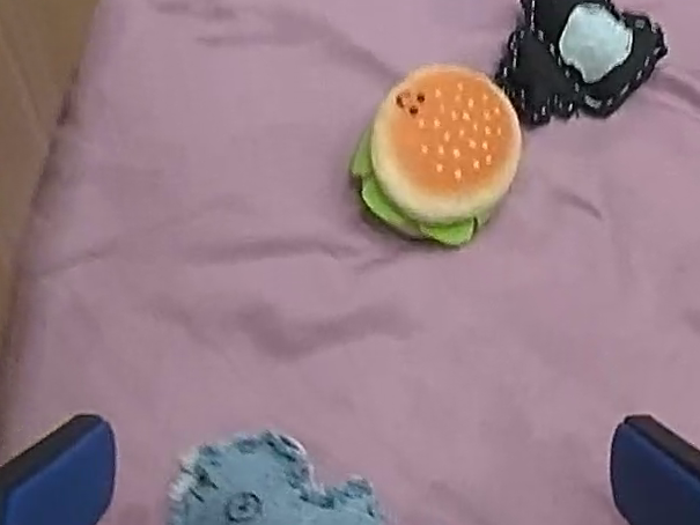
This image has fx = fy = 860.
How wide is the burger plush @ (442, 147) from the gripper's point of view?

Best guess: 0.048 metres.

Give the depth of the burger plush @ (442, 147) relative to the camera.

It's 0.270 metres away.

